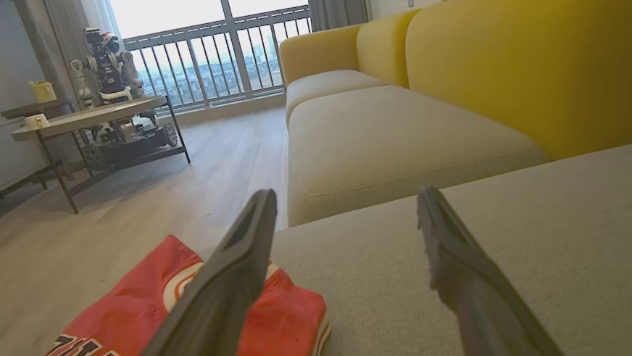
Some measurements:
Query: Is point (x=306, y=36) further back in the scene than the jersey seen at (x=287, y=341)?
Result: Yes
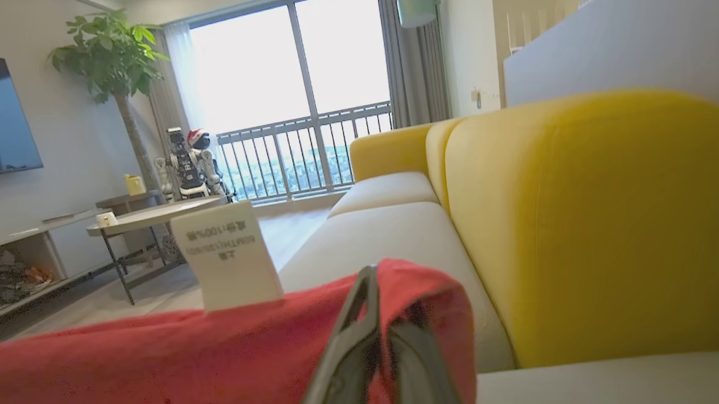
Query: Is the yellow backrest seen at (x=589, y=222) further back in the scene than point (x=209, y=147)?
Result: No
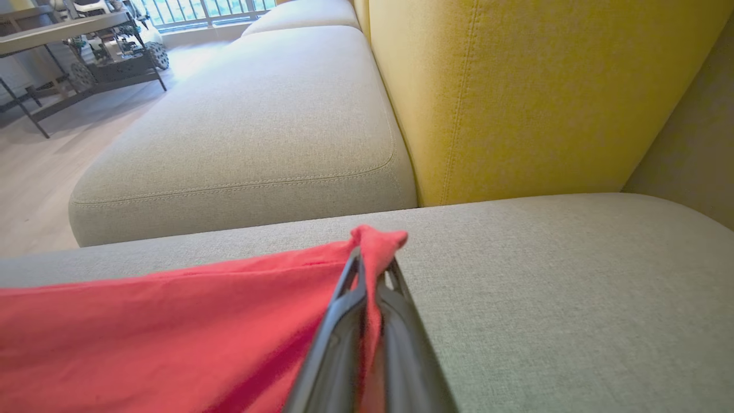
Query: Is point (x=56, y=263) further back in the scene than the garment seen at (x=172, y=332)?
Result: Yes
